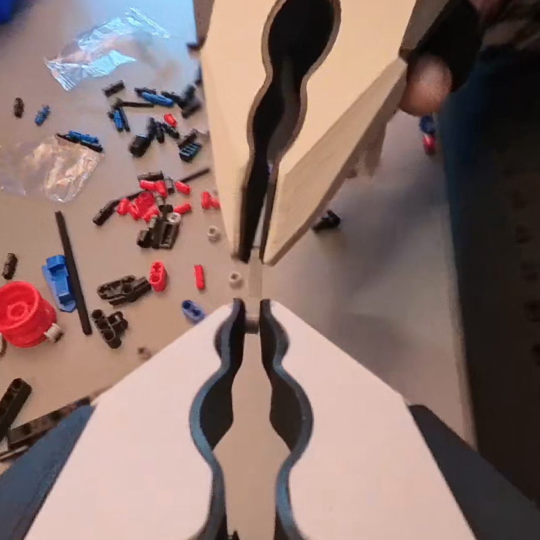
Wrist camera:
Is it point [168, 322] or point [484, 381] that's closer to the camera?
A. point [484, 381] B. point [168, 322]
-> A.
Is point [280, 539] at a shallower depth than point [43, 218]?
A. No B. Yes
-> B.
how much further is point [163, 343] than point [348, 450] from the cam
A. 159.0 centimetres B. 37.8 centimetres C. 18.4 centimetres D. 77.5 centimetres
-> C.
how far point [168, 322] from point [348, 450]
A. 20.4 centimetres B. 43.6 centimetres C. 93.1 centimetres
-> A.
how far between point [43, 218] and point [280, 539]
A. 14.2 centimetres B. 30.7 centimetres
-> B.
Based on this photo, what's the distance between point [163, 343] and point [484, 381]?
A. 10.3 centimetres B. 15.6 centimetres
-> B.
